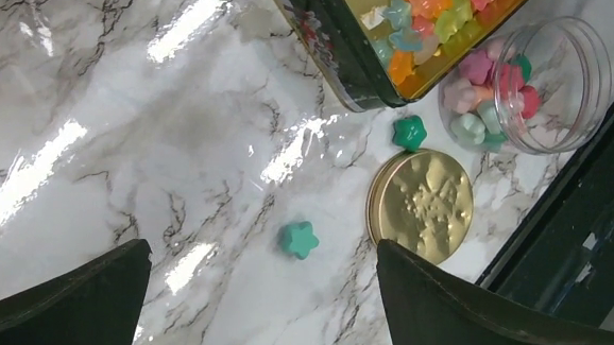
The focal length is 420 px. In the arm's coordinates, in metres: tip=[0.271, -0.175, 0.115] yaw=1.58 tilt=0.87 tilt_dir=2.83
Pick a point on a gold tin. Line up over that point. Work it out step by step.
Gold tin: at (421, 203)
Going straight down, the gripper lands at: (207, 218)
Gap right in the image: about 0.144 m
Gap up in the image: about 0.005 m
Image right, in the arm's axes = (cos(yaw), sin(yaw)) = (cos(1.58), sin(1.58)) = (-0.009, 1.000)
Image up, in the arm's axes = (-sin(yaw), cos(yaw)) = (-1.000, -0.009)
Move = gap right * image right + gap up * image up = 0.144 * (-0.009, 1.000) + 0.005 * (-1.000, -0.009) = (-0.006, 0.144) m
Target = tip + move = (0.271, -0.175) + (-0.006, 0.144) = (0.265, -0.031) m
Length of the move = sqrt((-0.006)^2 + 0.144^2) = 0.144 m
Already lined up (within 0.02 m)? 0.144 >= 0.02, so no
